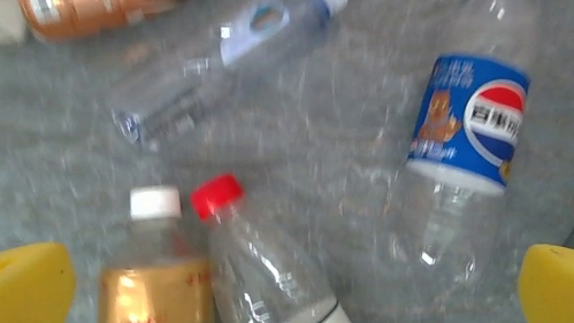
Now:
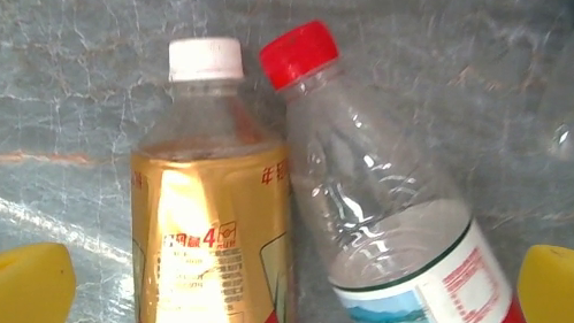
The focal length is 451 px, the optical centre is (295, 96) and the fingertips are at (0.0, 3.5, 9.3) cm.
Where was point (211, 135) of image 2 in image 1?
[155, 253]
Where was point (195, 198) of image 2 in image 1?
[139, 296]
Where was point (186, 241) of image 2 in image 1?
out of view
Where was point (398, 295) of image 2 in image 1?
out of view
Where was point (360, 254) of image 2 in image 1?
out of view
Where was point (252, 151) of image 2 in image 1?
[182, 263]
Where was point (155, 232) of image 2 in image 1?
[111, 322]
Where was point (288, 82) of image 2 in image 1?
[208, 216]
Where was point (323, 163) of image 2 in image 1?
[233, 271]
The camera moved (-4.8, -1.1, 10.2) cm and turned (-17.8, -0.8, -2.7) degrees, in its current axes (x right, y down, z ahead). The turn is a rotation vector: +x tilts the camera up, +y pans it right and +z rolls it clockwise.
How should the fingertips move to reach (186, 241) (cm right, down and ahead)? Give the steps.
In image 1: out of view, so can't triangulate
Estimated depth ≈ 16.1 cm
Right of the camera = (x - centre x) × depth / focal length = (186 - 295) × 16.1 / 451 = -3.9 cm
Down from the camera = (y - centre y) × depth / focal length = (241 - 96) × 16.1 / 451 = 5.2 cm
Offset = (right, down, depth) - fingertips = (-3.9, 5.2, 16.1) - (0.0, 3.5, 9.3) = (-3.9, 1.7, 6.8) cm
Would the fingertips close on that exact spot? no
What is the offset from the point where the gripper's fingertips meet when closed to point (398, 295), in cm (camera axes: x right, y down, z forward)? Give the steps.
In image 1: out of view, so can't triangulate
Estimated depth ≈ 16.6 cm
Right of the camera = (x - centre x) × depth / focal length = (398 - 295) × 16.6 / 451 = 3.8 cm
Down from the camera = (y - centre y) × depth / focal length = (295 - 96) × 16.6 / 451 = 7.3 cm
Offset = (right, down, depth) - fingertips = (3.8, 7.3, 16.6) - (0.0, 3.5, 9.3) = (3.8, 3.8, 7.3) cm
Would the fingertips close on that exact spot? no
